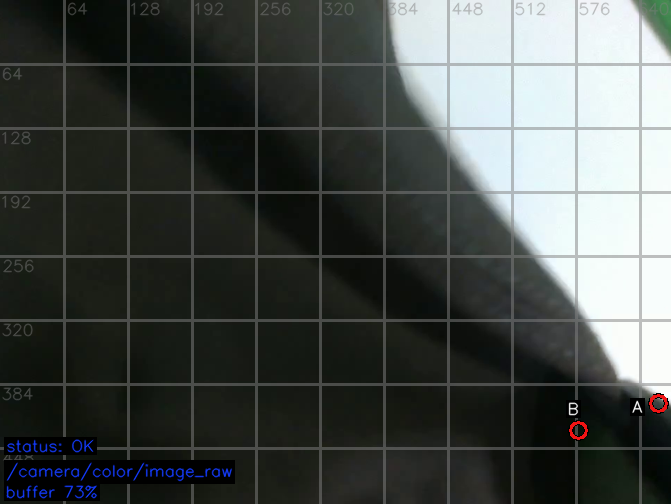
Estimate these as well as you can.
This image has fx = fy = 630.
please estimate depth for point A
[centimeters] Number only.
9.7

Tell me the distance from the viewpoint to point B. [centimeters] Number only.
9.0

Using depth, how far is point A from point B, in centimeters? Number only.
1.7

